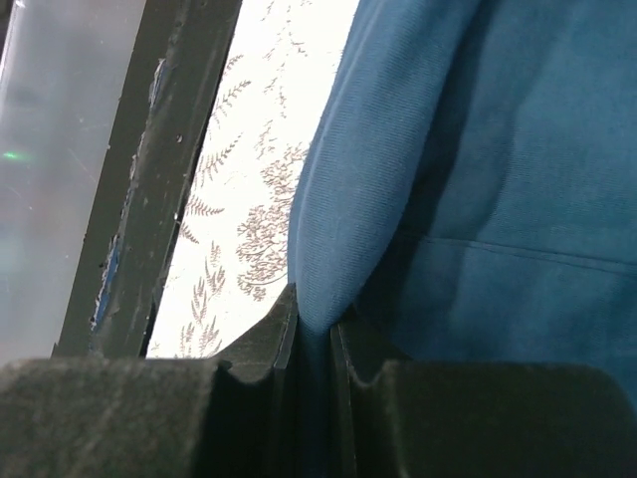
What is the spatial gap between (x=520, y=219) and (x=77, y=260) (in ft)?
1.14

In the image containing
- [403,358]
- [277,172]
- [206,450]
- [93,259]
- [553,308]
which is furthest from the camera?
[93,259]

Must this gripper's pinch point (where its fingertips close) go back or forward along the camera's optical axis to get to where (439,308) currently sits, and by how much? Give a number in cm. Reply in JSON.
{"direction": "back", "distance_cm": 2.0}

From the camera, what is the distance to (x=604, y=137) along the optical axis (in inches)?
4.24

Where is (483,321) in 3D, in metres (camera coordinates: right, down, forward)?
(0.051, 0.024, 0.121)

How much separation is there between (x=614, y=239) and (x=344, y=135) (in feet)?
0.26

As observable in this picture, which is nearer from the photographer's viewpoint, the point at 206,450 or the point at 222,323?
the point at 206,450

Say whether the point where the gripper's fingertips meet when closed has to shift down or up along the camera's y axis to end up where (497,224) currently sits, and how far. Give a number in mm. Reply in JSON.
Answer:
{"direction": "up", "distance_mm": 25}

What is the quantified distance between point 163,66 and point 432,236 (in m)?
0.24

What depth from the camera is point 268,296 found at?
0.19 metres

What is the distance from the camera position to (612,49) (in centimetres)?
10.9

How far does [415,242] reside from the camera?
0.14 meters

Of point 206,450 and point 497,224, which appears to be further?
point 497,224

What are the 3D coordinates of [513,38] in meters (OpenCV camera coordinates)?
(0.062, -0.066, 0.124)

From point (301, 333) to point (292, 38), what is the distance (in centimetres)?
15.7

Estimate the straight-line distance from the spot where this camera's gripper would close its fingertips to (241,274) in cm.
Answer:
6.7

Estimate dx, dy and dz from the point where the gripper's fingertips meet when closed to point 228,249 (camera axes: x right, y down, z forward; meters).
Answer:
(-0.048, -0.016, 0.063)

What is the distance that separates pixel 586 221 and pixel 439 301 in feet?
0.16

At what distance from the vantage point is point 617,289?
101mm

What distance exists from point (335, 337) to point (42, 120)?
49.4 centimetres

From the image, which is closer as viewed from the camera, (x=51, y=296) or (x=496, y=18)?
(x=496, y=18)

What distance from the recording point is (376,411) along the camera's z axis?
42 millimetres

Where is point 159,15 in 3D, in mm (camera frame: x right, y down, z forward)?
(-118, -169, 287)

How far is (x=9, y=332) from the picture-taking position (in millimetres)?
432

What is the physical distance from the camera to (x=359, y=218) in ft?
0.37

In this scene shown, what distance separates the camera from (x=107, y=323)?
29.0cm

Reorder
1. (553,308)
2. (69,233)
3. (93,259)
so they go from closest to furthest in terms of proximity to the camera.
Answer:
(553,308) → (93,259) → (69,233)
